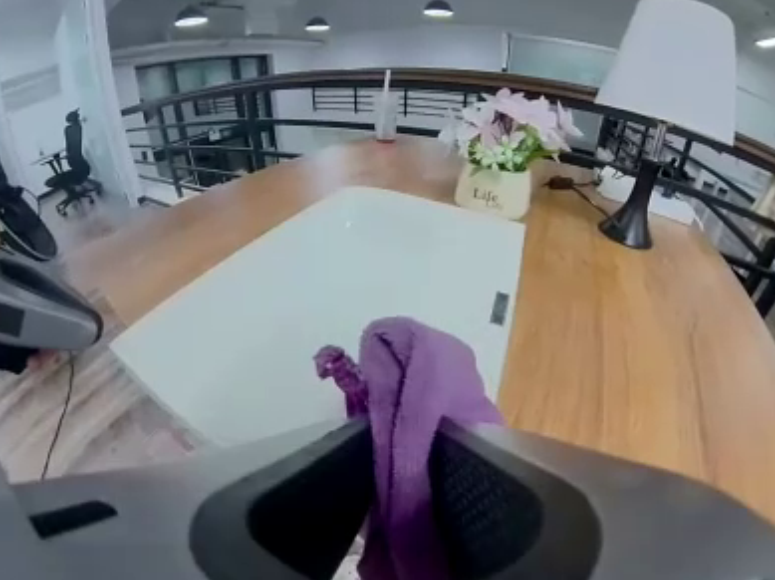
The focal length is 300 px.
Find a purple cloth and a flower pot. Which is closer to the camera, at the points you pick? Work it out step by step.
Purple cloth: pixel (417, 379), depth ≈ 9.6 cm
Flower pot: pixel (487, 190), depth ≈ 44.9 cm
Depths: 9.6 < 44.9
Closer: purple cloth
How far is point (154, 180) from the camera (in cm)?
265.0
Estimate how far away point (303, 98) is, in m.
6.126
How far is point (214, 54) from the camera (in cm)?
424.1
